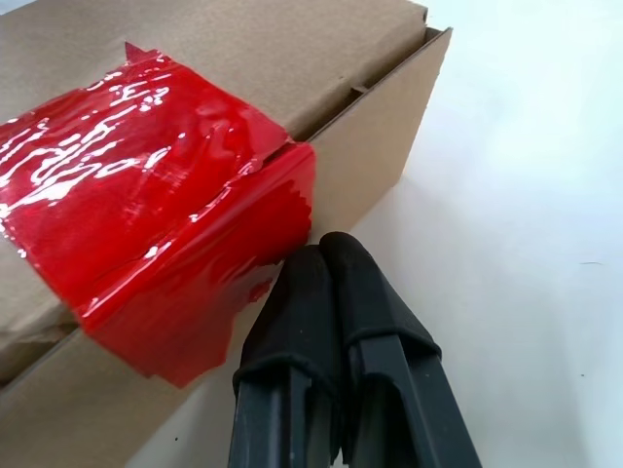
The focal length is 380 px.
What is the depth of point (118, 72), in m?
0.081
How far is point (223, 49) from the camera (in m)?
0.086
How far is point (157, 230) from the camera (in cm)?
5.9
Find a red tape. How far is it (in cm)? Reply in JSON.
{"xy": [157, 197], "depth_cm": 6.1}
